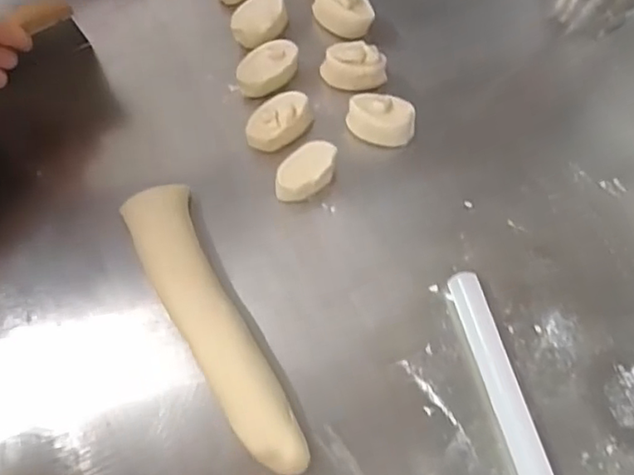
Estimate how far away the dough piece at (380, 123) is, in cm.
58.4
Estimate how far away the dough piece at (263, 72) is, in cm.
59.9
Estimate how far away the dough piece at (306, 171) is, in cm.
56.6
